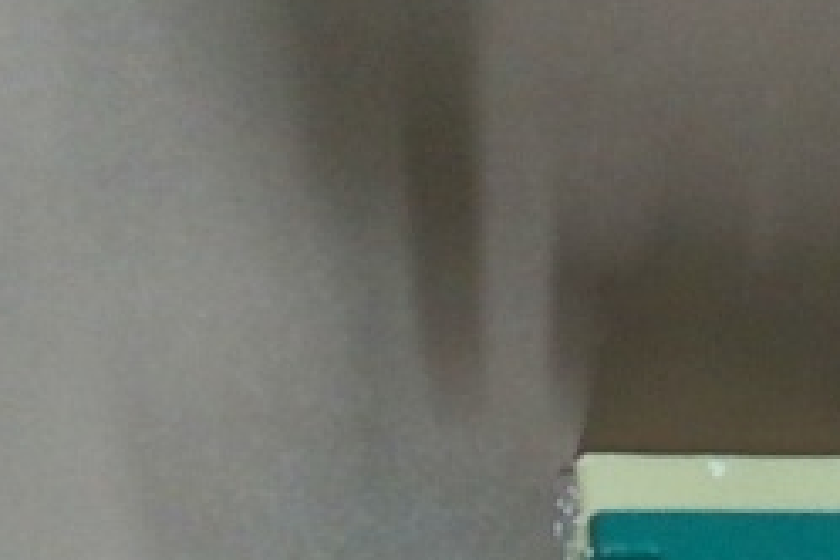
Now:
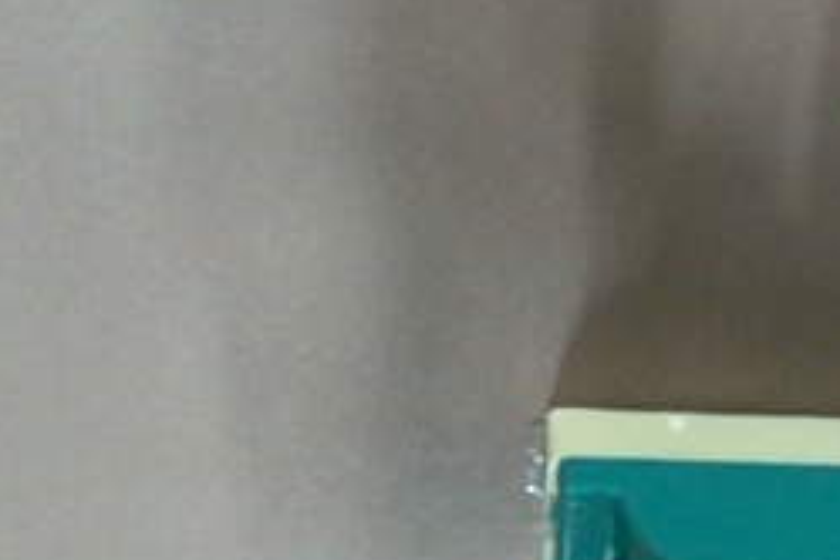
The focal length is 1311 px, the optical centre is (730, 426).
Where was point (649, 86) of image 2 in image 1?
[683, 102]
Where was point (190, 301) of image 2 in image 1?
[180, 353]
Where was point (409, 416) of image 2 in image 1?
[424, 470]
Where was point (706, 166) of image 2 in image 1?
[747, 190]
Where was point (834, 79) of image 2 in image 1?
out of view
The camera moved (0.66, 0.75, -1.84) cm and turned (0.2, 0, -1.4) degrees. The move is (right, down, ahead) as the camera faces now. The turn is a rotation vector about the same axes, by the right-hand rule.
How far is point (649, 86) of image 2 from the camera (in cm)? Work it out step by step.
In image 1: (683, 102)
Lens distortion: small
Without the rotation = (683, 102) rotated by (-0.2, 0, 1.4) degrees = (691, 106)
Disparity in x = 691 - 649 = 42 px
Pixels from centre = 691 - 730 = -39 px
Depth = (focal length * move right - pixels from centre * move ahead) / disparity = (1311 * 0.66 - (-39) * (-1.84)) / 42 = (865.26 - 71.76) / 42 = 793.5 / 42 = 18.9 cm
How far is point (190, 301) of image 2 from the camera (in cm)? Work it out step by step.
In image 1: (180, 353)
Lens distortion: small
Without the rotation = (180, 353) rotated by (-0.2, 0, 1.4) degrees = (182, 344)
Disparity in y = 344 - 301 = 43 px
Pixels from centre = 344 - 426 = -82 px
Depth = (focal length * move down - pixels from centre * move ahead) / disparity = (1311 * 0.75 - (-82) * (-1.84)) / 43 = (983.25 - 150.88) / 43 = 832.37 / 43 = 19.4 cm
